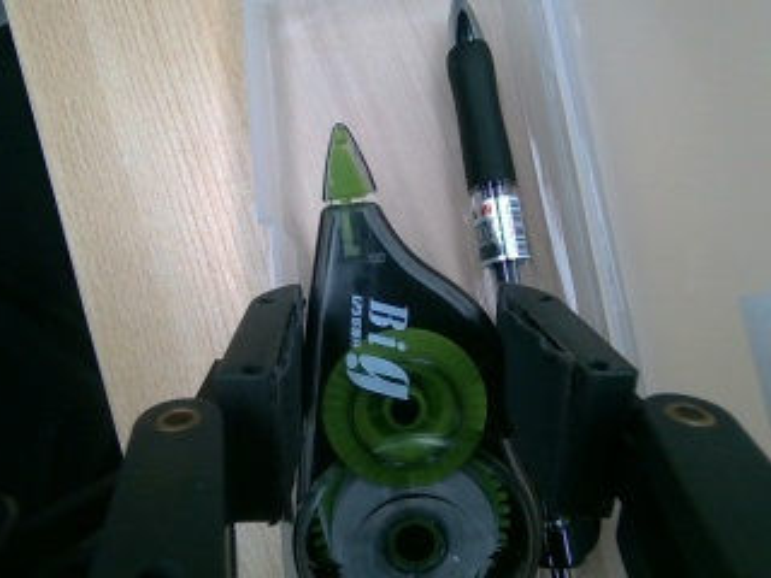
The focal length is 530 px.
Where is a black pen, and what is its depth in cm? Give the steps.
Pixel: (504, 251)
Edge pixels: (462, 146), (507, 138)
Size in the image = sqrt((507 - 462)**2 + (146 - 138)**2) = 46 px
True size ~ 1.1 cm
Distance = focal length * true size / size in the image = 530 * 1.1 / 46 = 12.7 cm
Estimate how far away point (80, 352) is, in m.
0.231
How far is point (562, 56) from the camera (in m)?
0.140
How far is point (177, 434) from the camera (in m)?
0.064
